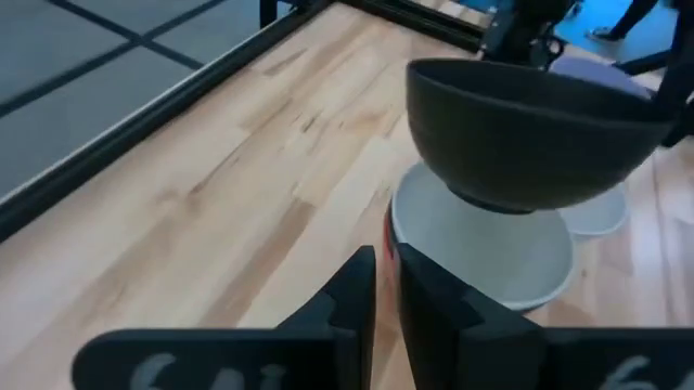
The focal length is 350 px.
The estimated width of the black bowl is 11.5 cm.
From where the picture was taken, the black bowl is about 15.8 cm away.
